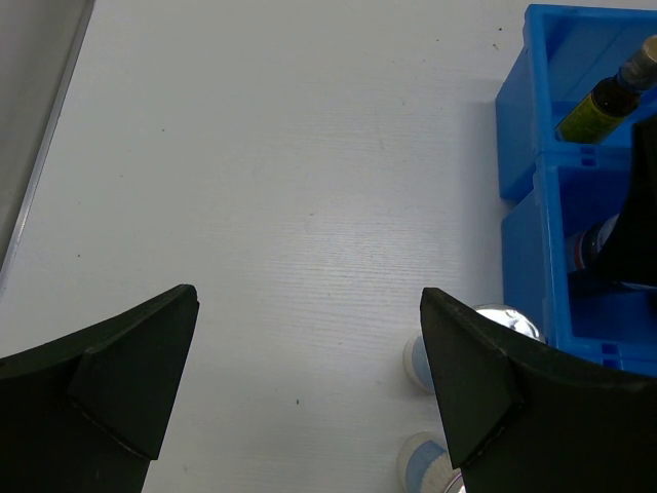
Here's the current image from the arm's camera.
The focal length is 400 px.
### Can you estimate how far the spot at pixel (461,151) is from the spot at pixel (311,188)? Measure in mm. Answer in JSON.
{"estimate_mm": 169}

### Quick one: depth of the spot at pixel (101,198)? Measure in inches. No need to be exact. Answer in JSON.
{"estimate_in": 17}

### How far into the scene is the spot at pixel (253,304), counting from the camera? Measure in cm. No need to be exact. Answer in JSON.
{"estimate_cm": 39}

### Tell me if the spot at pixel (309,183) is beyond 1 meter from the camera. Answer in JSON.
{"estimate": false}

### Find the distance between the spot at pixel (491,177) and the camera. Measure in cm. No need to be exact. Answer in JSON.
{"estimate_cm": 43}

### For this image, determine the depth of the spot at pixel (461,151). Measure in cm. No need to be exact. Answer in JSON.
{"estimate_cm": 44}

